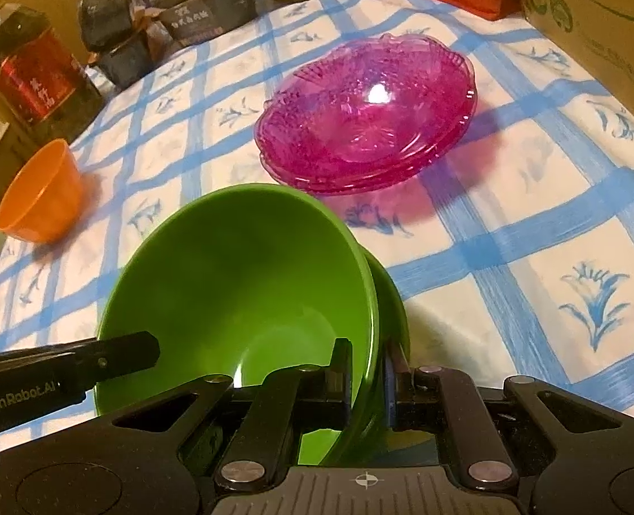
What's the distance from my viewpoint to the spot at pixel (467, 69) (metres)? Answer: Estimated at 0.29 metres.
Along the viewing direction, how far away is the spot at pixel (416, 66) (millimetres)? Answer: Approximately 339 millimetres.
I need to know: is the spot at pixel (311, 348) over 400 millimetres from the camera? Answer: No.
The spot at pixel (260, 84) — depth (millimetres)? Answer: 483 millimetres.
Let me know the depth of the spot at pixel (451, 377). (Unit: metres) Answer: Roughly 0.09 metres.
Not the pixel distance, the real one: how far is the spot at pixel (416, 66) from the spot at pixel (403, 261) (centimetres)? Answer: The distance is about 18 centimetres.
